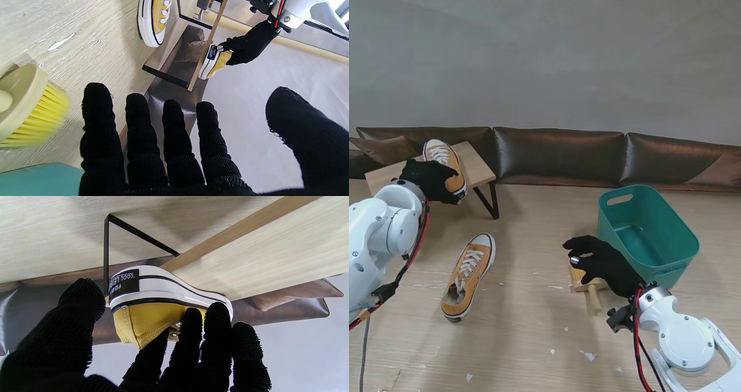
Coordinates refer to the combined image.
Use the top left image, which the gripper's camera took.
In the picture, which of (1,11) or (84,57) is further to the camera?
(84,57)

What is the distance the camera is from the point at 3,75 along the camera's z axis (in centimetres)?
14.4

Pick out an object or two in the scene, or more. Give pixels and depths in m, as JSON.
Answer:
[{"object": "brush", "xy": [25, 108], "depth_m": 0.143}]

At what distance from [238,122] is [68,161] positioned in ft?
1.76

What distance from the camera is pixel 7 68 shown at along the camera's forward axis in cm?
14.5

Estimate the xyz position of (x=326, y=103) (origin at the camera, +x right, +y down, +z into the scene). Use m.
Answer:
(0.678, 0.022, 0.676)

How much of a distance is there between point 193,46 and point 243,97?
1.105ft

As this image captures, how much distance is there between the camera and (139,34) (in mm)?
385

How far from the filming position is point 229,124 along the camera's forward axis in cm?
58.8

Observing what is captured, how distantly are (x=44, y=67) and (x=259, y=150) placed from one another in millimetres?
619

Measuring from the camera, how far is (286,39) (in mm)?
863

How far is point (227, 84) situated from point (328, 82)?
1.699ft

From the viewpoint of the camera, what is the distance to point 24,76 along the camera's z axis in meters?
0.14

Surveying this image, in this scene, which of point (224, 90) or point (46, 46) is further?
point (224, 90)

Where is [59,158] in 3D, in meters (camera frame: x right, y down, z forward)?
(-0.199, 0.104, 0.271)

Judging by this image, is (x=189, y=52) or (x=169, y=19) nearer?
(x=169, y=19)

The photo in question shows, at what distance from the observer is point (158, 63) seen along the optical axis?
24.50 inches

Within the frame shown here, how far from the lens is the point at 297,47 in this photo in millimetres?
841
